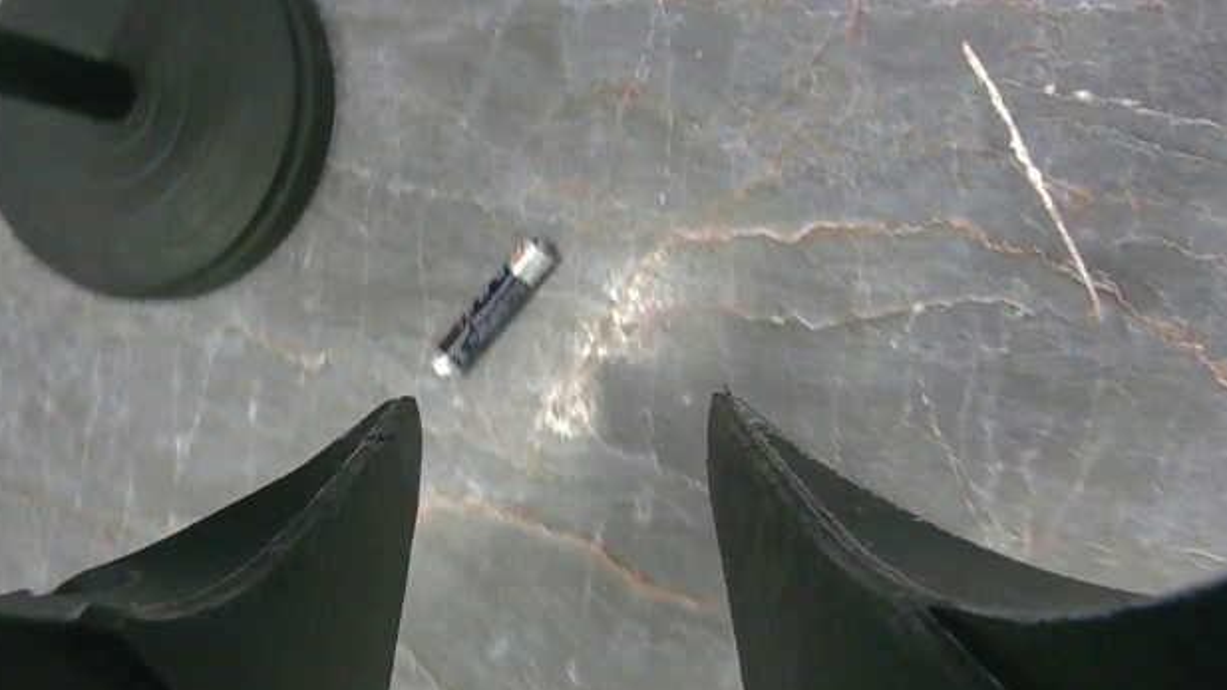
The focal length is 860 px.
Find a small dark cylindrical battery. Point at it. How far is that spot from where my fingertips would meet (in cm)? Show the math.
Where the fingertips would meet: pixel (562, 417), depth ≈ 14.9 cm
Small dark cylindrical battery: pixel (520, 277), depth ≈ 22.3 cm
Ahead = object depth - fingertip depth = 22.3 - 14.9 = 7.4 cm
Right of the fingertips ≈ -1.2 cm
Down from the fingertips ≈ -2.8 cm
Distance = sqrt(ahead^2 + right^2 + down^2) = sqrt(7.4^2 + (-1.2)^2 + (-2.8)^2) = 8.0 cm
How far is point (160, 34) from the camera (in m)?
0.236
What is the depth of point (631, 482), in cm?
22.1
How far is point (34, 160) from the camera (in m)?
0.247
